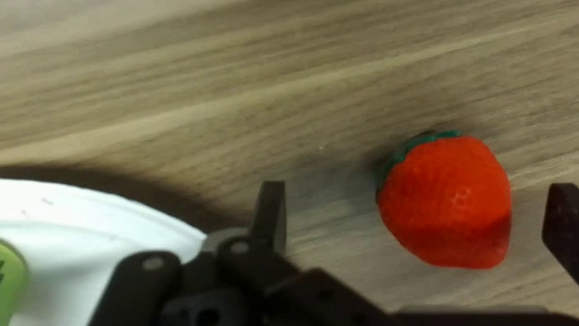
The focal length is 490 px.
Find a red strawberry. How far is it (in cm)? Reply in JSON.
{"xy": [445, 203], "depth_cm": 15.2}
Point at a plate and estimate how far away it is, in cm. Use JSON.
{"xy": [78, 248], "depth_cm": 19.2}
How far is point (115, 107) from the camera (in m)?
0.175
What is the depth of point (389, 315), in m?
0.087
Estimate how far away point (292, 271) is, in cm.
10.5
